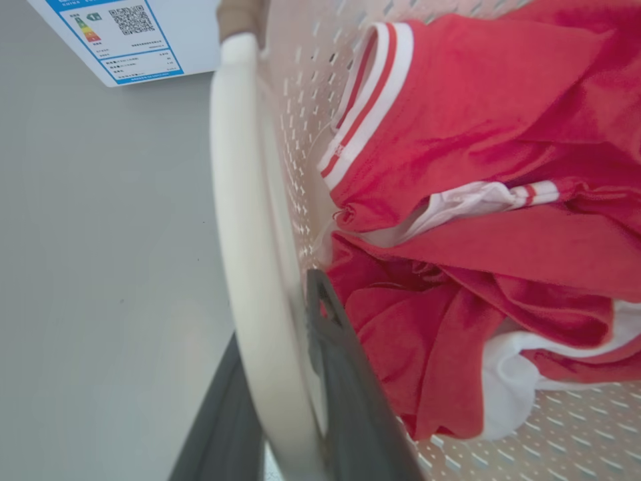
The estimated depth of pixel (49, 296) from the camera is 21 cm.
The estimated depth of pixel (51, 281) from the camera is 21 cm.
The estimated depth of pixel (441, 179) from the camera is 17 cm.
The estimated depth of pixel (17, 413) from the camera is 20 cm.
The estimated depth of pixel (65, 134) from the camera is 21 cm.
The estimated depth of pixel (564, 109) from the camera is 17 cm.
